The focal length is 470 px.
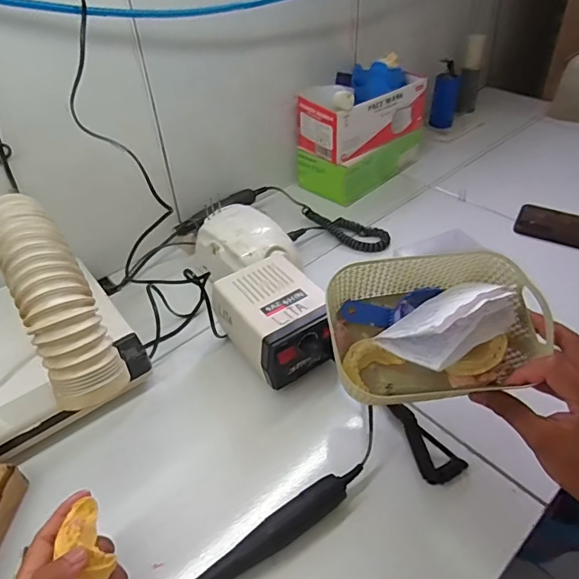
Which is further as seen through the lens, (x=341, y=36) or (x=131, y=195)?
(x=341, y=36)

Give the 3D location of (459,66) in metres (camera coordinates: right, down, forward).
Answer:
(0.361, -0.476, 1.011)

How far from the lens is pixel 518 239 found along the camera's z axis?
2.382 ft

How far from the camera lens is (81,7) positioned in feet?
1.564

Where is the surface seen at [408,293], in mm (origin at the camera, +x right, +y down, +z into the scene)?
(114, 4, 457)

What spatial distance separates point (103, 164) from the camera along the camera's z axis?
1.858ft

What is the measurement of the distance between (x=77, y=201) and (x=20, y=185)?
0.063 m

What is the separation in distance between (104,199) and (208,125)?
0.369 metres

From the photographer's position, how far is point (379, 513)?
0.445 m

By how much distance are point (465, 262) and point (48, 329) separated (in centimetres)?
35.3

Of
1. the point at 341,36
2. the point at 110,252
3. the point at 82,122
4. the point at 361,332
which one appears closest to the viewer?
the point at 361,332

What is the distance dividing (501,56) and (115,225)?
98.0 cm

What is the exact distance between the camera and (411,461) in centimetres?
45.6

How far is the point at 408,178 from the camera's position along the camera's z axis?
2.848 ft

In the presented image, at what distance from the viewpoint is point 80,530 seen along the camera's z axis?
0.344 meters

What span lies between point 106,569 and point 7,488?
156mm

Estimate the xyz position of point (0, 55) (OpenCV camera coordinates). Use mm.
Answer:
(-283, -229, 457)

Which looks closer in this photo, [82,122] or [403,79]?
[82,122]

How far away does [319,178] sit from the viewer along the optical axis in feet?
2.596

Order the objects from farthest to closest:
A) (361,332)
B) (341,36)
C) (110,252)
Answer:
(341,36)
(110,252)
(361,332)

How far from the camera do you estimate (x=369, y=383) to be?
44.4 cm

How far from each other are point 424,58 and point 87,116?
73.3cm
